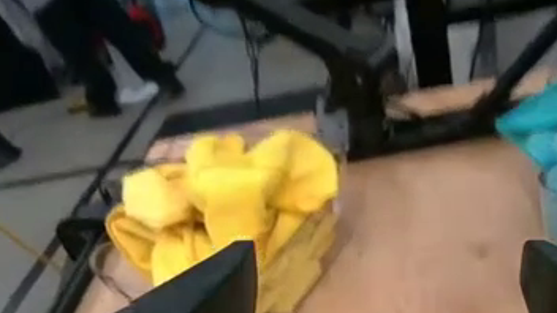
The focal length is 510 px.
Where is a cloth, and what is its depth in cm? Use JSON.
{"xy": [209, 201], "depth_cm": 45.1}
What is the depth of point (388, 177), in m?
0.68
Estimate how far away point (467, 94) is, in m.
0.81
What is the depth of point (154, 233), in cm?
49.6
